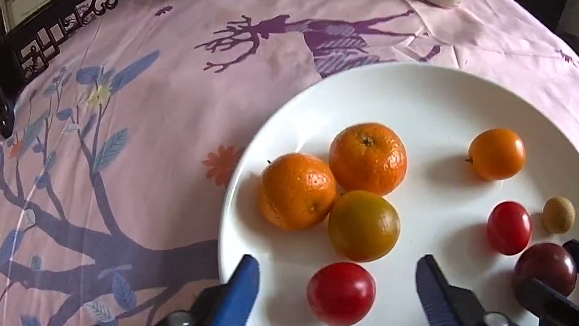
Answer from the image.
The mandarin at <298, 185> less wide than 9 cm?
Yep
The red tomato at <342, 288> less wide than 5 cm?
Yep
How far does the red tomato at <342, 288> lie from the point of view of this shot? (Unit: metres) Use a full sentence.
The distance from the camera to the red tomato at <342, 288> is 0.132 m.
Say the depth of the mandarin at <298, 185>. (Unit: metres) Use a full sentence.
The mandarin at <298, 185> is at a depth of 0.148 m.
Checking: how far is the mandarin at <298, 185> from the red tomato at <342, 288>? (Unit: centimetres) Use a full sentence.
Measured point to point, the mandarin at <298, 185> and the red tomato at <342, 288> are 5.2 cm apart.
